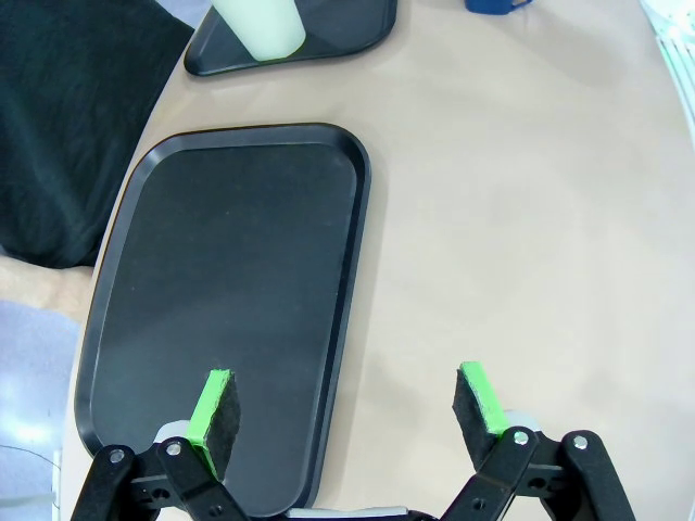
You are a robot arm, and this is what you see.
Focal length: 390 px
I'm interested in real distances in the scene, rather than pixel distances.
Operator: Straight-line distance, the spot at 222,330 to the spot at 100,431? No need to be exact.
Robot: approximately 18 cm
Operator: I need the actual distance from the spot at 148,150 to the spot at 266,52, not the on-screen one. No need to be exact.
Robot: approximately 18 cm
Operator: Estimate the camera's range to the spot at 222,330. No need to be exact.
Robot: approximately 31 cm
Operator: Is the spot at 603,99 or the spot at 313,66 the nearer one?
Robot: the spot at 603,99
Operator: Find the depth of the spot at 266,52. No need to be exact.
Robot: approximately 37 cm
Operator: How far off is the spot at 148,150 from whoever took this picture? No need to be exact.
Robot: approximately 40 cm
